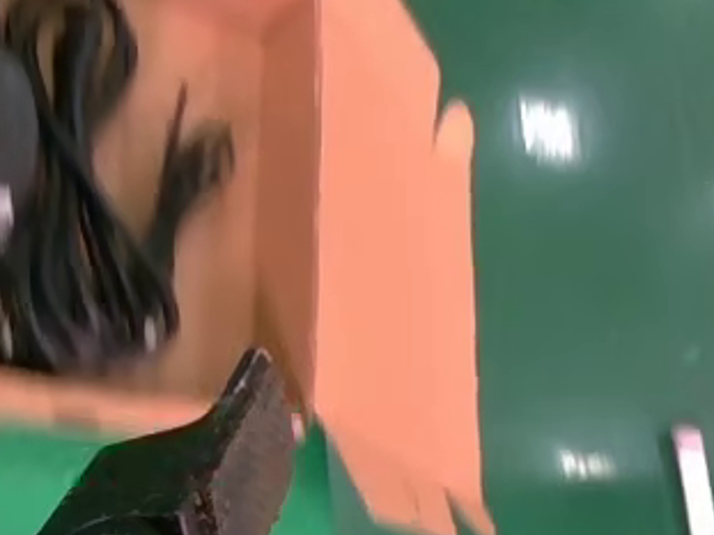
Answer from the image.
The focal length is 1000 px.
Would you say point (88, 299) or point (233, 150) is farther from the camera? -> point (233, 150)
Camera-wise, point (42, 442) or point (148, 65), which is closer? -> point (42, 442)
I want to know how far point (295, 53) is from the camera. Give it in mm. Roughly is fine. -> 537
